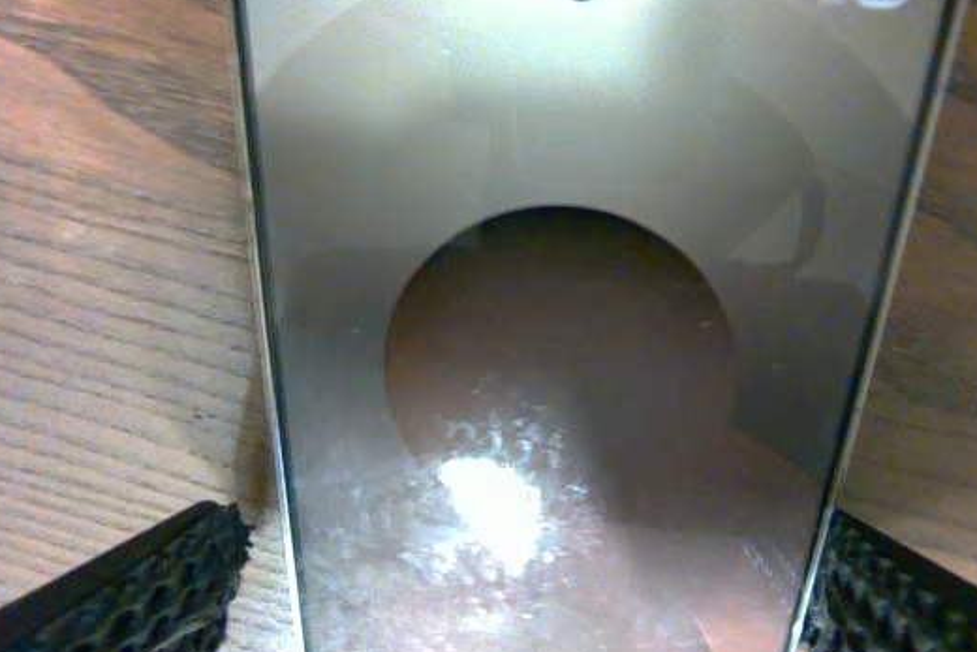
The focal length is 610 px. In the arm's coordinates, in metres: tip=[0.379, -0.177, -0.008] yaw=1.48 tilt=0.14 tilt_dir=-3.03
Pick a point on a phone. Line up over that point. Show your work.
Phone: pixel (573, 269)
Spot straight below the gripper: (515, 541)
Offset right in the image ≈ 0.008 m
Offset up in the image ≈ 0.044 m
Image right, in the arm's axes = (cos(yaw), sin(yaw)) = (cos(1.48), sin(1.48)) = (0.091, 0.996)
Image up, in the arm's axes = (-sin(yaw), cos(yaw)) = (-0.996, 0.091)
Move = offset right × image right + offset up × image up = 0.008 × (0.091, 0.996) + 0.044 × (-0.996, 0.091) = (-0.043, 0.012) m
Goal = tip + move = (0.379, -0.177) + (-0.043, 0.012) = (0.336, -0.165) m
Length of the move = √((-0.043)² + 0.012²) = 0.045 m
Lined up before moving (within 0.02 m)? 0.045 ≥ 0.02, so no
